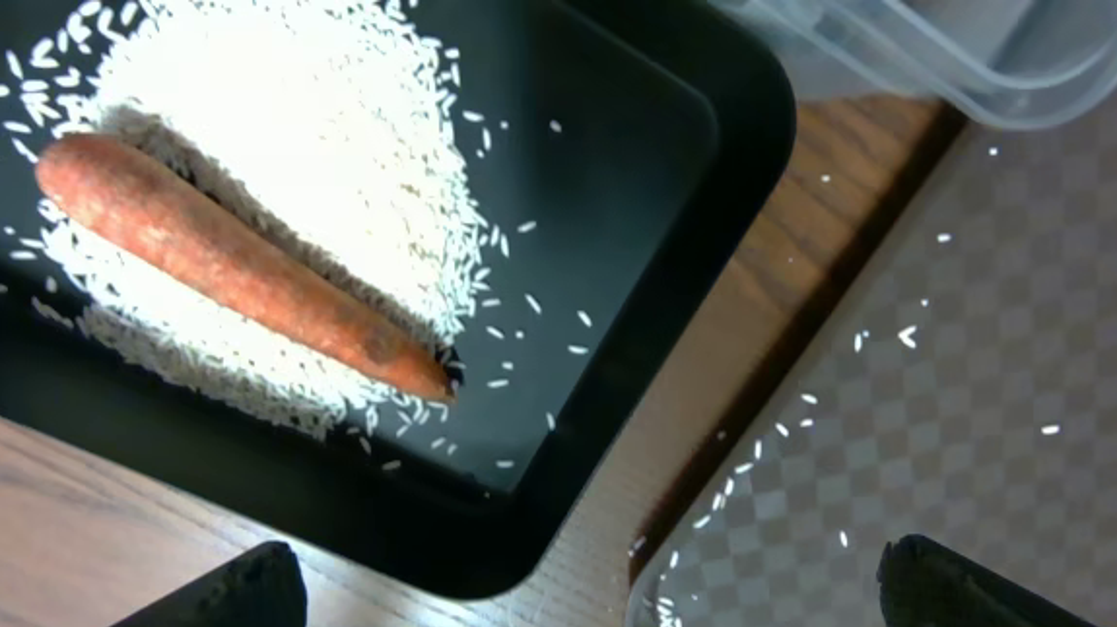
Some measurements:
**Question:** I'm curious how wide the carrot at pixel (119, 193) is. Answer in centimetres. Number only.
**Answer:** 2.2

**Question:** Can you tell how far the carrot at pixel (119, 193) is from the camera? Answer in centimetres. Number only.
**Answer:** 16.9

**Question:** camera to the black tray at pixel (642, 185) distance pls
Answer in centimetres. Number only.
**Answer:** 20.6

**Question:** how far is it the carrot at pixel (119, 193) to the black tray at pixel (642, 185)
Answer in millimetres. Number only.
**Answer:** 149

